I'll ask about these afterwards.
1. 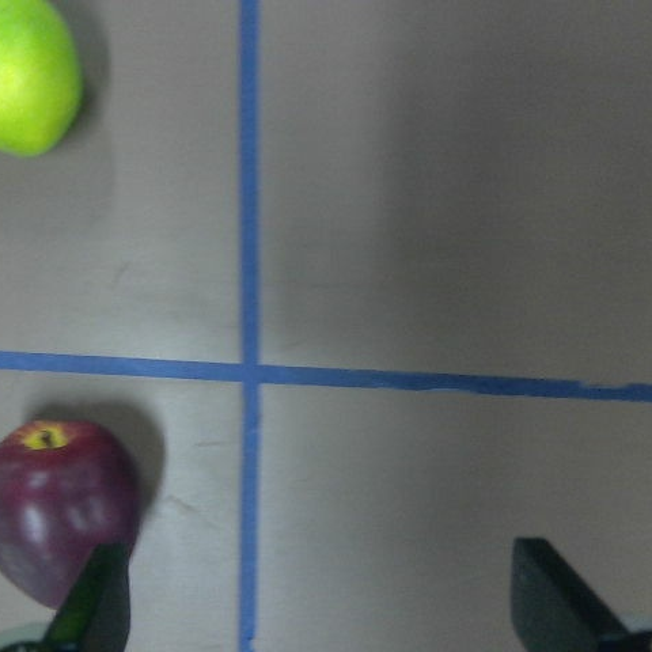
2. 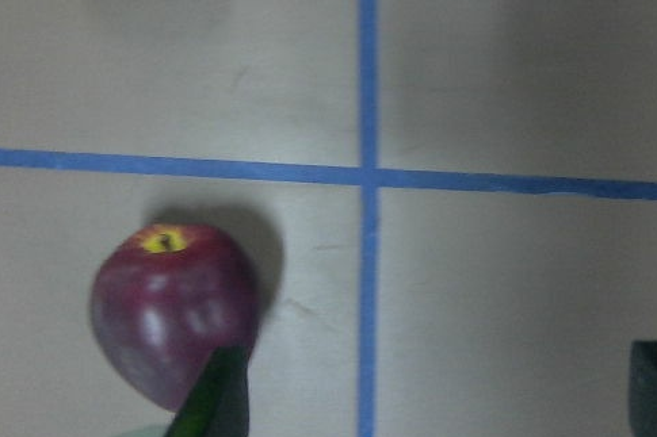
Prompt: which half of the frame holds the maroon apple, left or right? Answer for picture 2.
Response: Left

